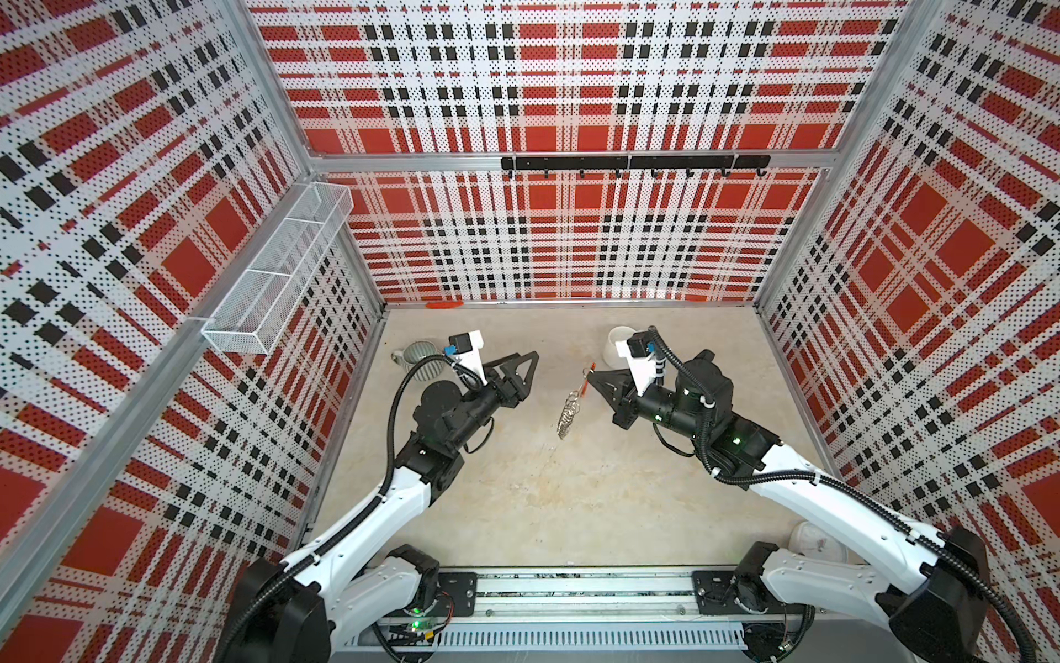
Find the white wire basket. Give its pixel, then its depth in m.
(243, 324), 0.690 m
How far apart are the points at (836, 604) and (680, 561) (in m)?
0.296
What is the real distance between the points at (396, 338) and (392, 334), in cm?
3.4
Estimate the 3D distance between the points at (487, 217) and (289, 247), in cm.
46.2
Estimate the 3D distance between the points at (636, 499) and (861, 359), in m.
0.578
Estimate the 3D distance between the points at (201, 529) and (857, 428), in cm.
126.4
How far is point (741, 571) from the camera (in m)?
0.666
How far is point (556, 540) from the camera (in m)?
0.818
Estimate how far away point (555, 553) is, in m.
0.802
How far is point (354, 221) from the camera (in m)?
1.063
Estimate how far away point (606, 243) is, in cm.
115.2
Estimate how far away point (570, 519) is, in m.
0.847
